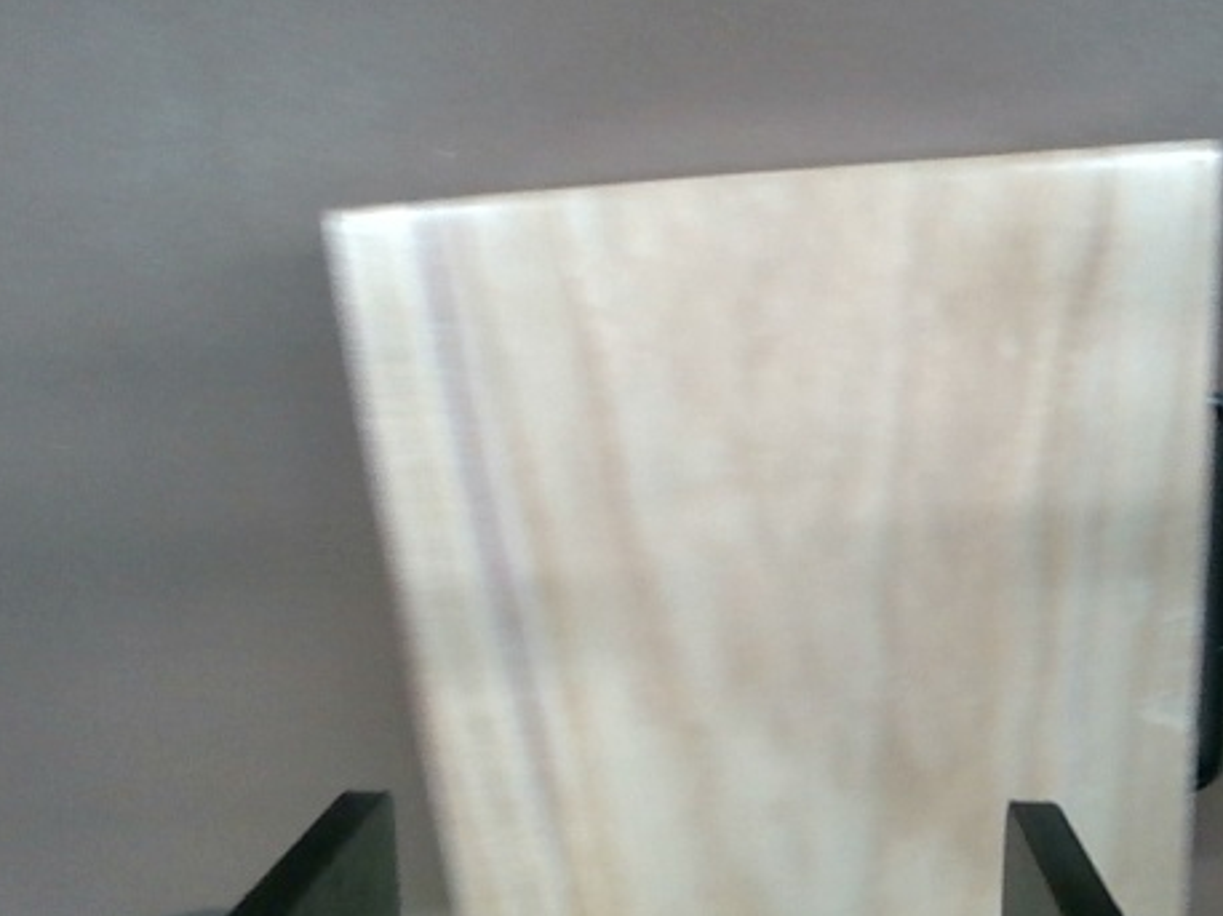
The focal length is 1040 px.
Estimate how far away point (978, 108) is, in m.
0.490
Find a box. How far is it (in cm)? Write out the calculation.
Location: (813, 588)
Endpoints: (410, 664), (1199, 608)
Apparent size = √((1199 − 410)² + (664 − 608)²) = 791 px
Real size ≈ 25.6 cm
Depth = focal length × real size ÷ apparent size = 1040 × 25.6 ÷ 791 = 33.7 cm
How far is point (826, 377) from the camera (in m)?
0.308
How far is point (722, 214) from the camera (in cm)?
29.5
